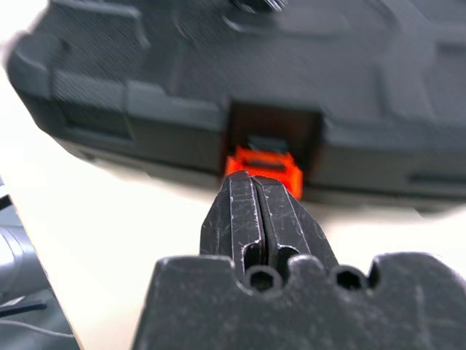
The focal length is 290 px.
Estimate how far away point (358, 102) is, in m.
0.110
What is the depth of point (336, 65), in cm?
11.8
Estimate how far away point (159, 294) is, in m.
0.046
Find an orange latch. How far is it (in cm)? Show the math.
Location: (263, 169)
Edge pixels: (234, 155), (302, 179)
Span in the image = √((302 − 234)² + (179 − 155)²) = 72 px
Physical span ≈ 3.0 cm
Depth = focal length × physical span / span in the image = 290 × 3.0 / 72 = 12.1 cm
